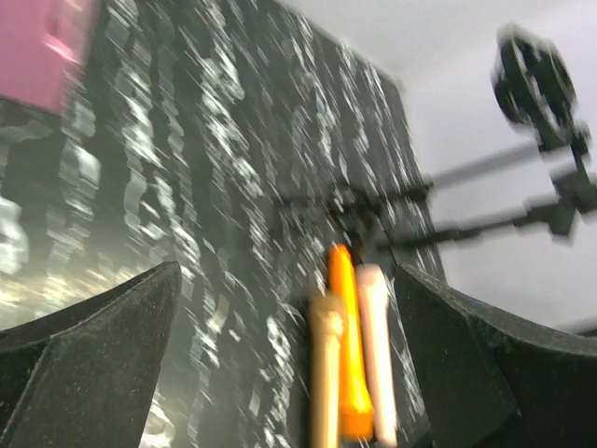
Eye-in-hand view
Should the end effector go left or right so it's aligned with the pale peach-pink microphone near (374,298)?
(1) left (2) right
(2)

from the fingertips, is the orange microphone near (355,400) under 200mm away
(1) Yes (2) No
(2)

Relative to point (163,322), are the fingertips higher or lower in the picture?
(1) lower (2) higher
(2)

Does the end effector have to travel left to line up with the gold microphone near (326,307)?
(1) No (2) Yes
(1)

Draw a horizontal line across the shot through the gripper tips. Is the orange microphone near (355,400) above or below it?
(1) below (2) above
(1)

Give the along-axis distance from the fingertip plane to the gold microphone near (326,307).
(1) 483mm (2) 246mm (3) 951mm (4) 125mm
(4)

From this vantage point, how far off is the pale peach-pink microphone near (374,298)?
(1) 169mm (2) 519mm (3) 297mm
(2)

